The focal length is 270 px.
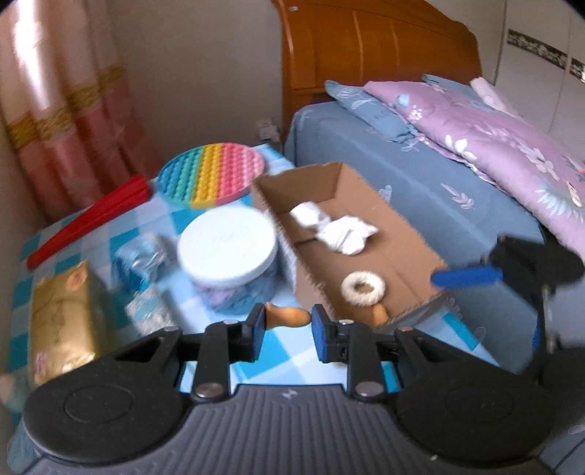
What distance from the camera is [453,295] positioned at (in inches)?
24.83

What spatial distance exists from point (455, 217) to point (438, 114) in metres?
0.419

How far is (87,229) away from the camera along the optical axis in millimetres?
364

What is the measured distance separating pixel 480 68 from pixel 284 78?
1719 mm

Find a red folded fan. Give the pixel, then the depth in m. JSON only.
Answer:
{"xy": [91, 219], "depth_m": 0.368}

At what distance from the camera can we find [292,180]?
1.142 feet

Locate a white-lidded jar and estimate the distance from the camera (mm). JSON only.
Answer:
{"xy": [229, 256], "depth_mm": 246}

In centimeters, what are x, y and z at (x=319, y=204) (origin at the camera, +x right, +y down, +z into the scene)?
(4.3, -6.1, 39.7)

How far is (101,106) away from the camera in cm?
44.9

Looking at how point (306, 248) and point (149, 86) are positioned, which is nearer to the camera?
point (306, 248)

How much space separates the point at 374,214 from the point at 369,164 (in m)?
0.511

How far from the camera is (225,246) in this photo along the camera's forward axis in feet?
0.831

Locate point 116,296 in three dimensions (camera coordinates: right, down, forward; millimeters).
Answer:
(-219, 64, 290)

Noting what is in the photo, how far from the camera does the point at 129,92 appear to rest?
2.571ft

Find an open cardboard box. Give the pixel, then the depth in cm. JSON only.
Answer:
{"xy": [399, 234], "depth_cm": 29.4}

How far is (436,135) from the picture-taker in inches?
29.25

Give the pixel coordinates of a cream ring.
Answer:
(364, 289)

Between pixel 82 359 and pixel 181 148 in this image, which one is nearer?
pixel 82 359

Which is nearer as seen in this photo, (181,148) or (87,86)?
(87,86)

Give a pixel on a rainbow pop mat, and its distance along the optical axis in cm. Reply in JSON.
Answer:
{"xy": [212, 172], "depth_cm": 45.4}

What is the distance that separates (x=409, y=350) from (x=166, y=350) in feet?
0.257

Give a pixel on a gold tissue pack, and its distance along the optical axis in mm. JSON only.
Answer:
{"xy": [60, 318], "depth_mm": 197}

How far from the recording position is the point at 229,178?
43.9 centimetres
